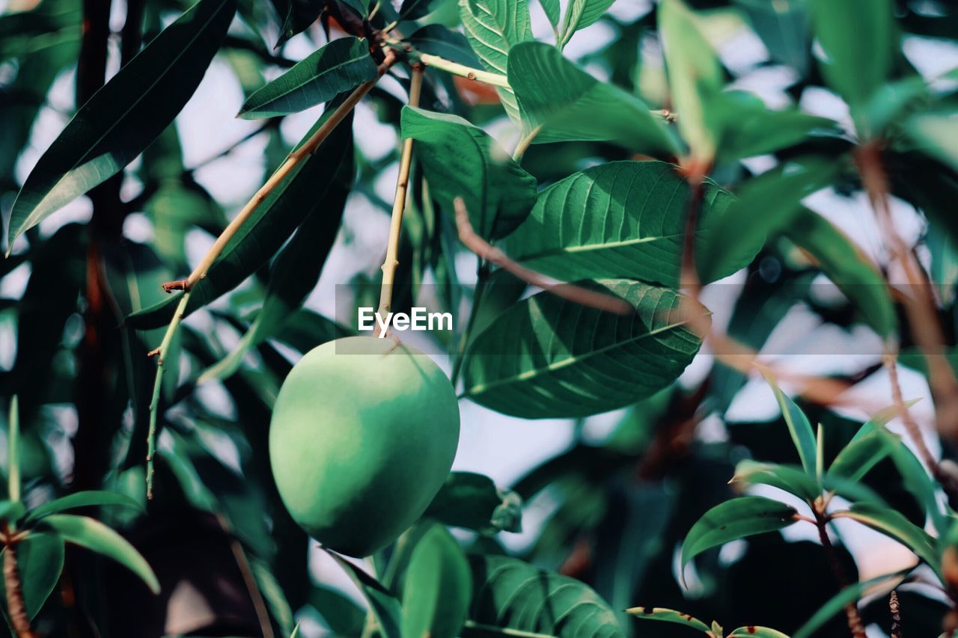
Query: What would a ruler say the thin branch seen at (397, 204) is, lengthwise? (Unit: centimetres)
Result: 11.8 cm
Query: How wide is the thin branch seen at (397, 204) from the gripper's point of view? (Unit: centimetres)
Result: 0.5 cm
Query: I need the length of the drooping leaf seen at (581, 352). (Unit: centimetres)
Result: 12.3 cm
Query: In this picture, how far from the camera is the drooping leaf seen at (581, 352)? (Unit: centimetres)
Result: 61.3 cm
Query: teleop here, will the unripe mango fruit seen at (361, 440) fit between the pads at 17 cm open?
Result: yes
Query: Is the drooping leaf seen at (581, 352) more than 3.7 cm wide, edge to edge?
Result: yes
Query: How far off is the unripe mango fruit seen at (361, 440) from whoever took this picture? (Unit: centimetres)
Result: 53.7 cm
